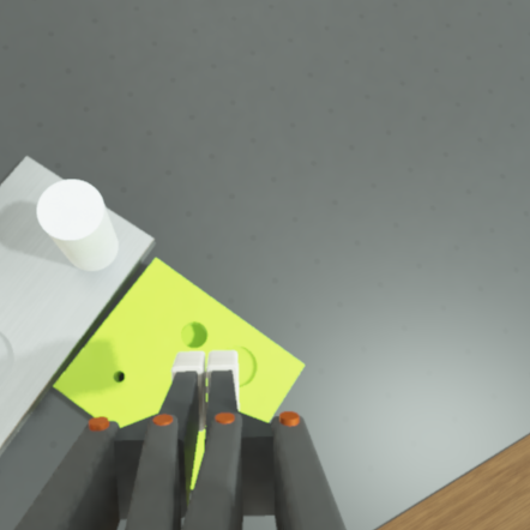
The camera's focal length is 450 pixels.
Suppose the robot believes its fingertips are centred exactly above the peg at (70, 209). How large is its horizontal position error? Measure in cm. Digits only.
9.7
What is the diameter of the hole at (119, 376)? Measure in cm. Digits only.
0.6
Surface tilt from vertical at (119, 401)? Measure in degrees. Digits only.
90
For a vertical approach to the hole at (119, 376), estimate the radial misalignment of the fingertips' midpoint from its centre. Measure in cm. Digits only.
4.0
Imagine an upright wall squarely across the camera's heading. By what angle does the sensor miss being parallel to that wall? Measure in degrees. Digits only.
71
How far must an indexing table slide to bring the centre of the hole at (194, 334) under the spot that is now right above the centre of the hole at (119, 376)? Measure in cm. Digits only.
4.4
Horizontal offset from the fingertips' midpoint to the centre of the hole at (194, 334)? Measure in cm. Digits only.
2.5
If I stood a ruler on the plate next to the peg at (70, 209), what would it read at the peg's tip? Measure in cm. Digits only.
5.4
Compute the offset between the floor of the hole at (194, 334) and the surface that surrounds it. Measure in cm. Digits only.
1.1
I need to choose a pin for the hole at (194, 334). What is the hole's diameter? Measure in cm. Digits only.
1.4
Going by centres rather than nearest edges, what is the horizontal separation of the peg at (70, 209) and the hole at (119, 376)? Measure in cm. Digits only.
7.5
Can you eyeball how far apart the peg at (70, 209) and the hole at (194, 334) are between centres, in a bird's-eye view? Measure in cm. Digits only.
7.7
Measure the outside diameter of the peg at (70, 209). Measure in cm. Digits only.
2.9
